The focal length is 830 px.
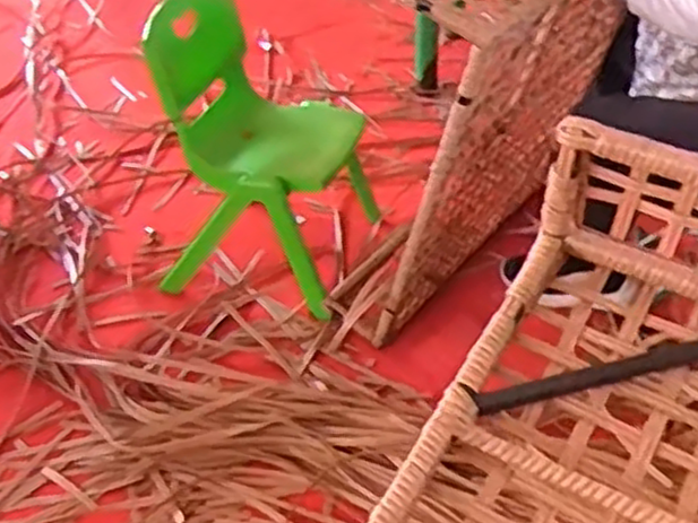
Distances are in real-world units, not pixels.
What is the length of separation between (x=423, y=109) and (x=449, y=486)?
160.9 cm

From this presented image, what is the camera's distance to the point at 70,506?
115.5 centimetres

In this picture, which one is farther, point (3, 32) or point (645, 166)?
point (3, 32)

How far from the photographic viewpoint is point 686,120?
4.099ft

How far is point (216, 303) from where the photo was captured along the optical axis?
144.1cm

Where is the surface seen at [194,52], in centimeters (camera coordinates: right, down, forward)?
(-25.6, -34.6, 135.8)

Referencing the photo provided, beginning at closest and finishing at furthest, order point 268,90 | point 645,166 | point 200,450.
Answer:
point 645,166 → point 200,450 → point 268,90

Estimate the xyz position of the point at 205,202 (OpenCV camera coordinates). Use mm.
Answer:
(-290, -119, 1672)

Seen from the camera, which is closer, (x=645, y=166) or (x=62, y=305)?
(x=645, y=166)

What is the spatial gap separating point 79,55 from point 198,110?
774 millimetres

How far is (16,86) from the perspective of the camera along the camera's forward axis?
1860mm

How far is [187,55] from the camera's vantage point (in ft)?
4.439

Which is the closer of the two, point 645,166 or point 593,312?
point 645,166

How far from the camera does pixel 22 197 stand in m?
1.617

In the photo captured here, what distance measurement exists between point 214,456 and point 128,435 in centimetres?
14.2

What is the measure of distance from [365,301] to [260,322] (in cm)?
22.4

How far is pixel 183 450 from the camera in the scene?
3.915ft

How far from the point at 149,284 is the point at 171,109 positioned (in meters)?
0.319

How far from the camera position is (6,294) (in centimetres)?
142.8

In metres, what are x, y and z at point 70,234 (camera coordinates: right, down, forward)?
(-0.522, -0.051, 1.554)

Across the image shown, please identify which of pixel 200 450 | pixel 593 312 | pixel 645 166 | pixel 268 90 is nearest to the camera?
pixel 645 166

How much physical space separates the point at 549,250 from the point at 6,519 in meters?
0.853

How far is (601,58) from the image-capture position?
1.496 m
